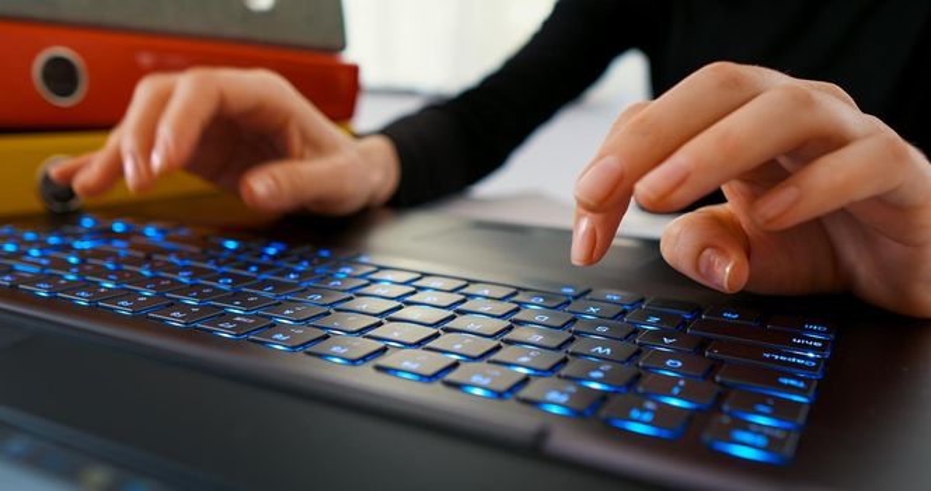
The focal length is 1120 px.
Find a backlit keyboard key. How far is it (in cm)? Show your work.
Position in the image: (763, 337)
Edge pixels: (691, 326), (830, 348)
Size in pixels = √((830 − 691)² + (348 − 326)²) = 141 px
Real size ≈ 3.9 cm
Depth = focal length × real size ÷ size in pixels = 1120 × 3.9 ÷ 141 = 31.0 cm
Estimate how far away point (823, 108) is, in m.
0.316
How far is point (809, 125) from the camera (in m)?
0.315
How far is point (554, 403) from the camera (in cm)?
26.1
